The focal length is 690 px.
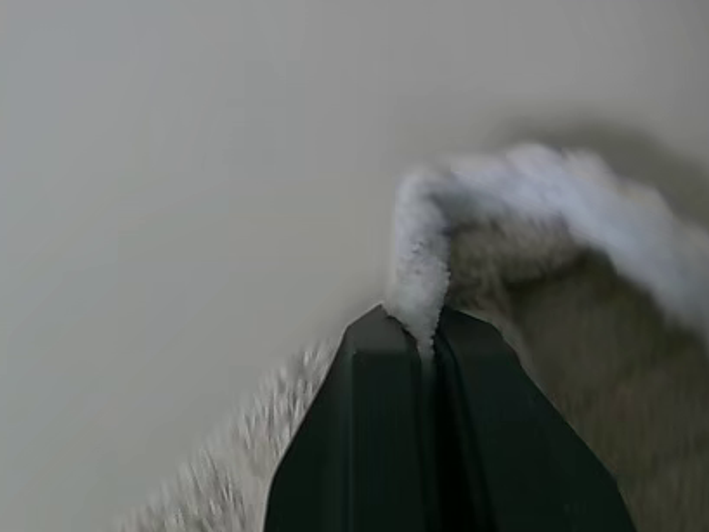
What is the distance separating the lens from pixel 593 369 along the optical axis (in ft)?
0.30

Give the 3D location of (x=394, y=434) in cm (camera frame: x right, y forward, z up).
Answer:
(0.4, 6.6, -1.6)

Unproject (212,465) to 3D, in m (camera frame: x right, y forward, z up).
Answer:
(-0.021, 0.103, -0.030)

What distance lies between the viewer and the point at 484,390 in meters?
0.07

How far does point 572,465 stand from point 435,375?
18 mm

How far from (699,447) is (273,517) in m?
0.05

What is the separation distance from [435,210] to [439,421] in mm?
32

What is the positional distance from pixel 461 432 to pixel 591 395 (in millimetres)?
32

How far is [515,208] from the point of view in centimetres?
9.7

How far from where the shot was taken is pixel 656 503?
85mm

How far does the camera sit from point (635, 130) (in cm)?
10.1

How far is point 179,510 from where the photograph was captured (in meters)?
0.10

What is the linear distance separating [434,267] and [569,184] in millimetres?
23

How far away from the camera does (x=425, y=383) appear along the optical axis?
0.253 feet

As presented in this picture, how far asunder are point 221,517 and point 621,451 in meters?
0.06

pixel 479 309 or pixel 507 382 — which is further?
pixel 479 309

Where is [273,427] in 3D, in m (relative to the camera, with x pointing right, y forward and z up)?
(-0.012, 0.099, -0.023)

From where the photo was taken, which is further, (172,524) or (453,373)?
(172,524)

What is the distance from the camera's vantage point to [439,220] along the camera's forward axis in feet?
0.31

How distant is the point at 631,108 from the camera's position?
10.3 cm
